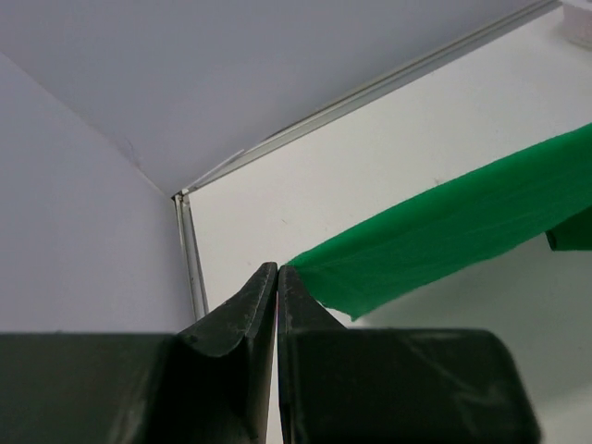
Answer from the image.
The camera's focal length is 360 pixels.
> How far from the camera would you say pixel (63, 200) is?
52.6 cm
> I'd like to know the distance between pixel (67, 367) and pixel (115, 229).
65.0 cm
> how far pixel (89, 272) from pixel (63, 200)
11.5 cm
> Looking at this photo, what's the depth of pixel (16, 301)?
38.5 cm
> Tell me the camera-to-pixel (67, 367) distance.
3.2 cm
